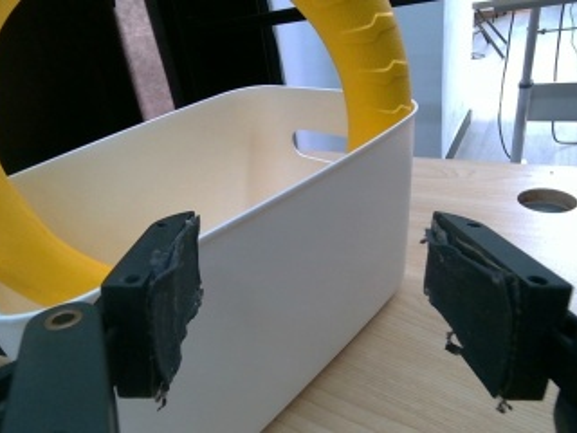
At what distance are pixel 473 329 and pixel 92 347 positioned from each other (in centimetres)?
7.4

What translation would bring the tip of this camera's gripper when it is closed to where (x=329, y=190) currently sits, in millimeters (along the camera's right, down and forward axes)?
(14, -22, 84)

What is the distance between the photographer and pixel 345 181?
203 mm

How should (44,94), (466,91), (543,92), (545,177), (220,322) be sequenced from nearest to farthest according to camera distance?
(220,322) < (545,177) < (44,94) < (543,92) < (466,91)

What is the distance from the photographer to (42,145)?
45.15 inches

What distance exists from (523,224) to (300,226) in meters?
0.28

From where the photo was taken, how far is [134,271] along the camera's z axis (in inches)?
2.85

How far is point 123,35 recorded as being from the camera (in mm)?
1329

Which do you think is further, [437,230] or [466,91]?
[466,91]

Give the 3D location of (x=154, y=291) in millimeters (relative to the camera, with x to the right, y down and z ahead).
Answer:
(-24, 14, 70)

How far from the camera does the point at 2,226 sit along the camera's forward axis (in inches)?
7.75

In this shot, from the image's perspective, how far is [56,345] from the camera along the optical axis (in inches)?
2.33

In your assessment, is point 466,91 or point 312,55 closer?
point 312,55

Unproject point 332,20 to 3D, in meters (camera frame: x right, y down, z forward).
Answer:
(0.025, -0.111, 0.223)

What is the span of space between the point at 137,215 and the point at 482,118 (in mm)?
2296

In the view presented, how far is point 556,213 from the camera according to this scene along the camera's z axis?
372mm

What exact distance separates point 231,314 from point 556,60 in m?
2.73

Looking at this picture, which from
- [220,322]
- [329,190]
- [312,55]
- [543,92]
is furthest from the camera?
[312,55]

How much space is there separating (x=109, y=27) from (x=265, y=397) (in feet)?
4.64

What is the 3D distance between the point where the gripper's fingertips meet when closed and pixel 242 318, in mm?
86

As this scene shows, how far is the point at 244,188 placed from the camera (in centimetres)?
37.3

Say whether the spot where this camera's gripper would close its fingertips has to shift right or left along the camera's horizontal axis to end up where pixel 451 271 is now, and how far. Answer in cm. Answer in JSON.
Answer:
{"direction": "right", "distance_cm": 3.2}

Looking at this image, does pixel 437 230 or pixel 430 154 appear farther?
pixel 430 154

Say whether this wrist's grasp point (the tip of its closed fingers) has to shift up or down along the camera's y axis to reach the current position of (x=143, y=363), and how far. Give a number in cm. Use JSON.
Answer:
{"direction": "down", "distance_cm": 1.9}

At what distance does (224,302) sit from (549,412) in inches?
7.45

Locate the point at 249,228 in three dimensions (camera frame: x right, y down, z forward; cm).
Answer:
(-1.7, 0.5, 16.6)

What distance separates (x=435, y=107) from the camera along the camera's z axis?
1.60 metres
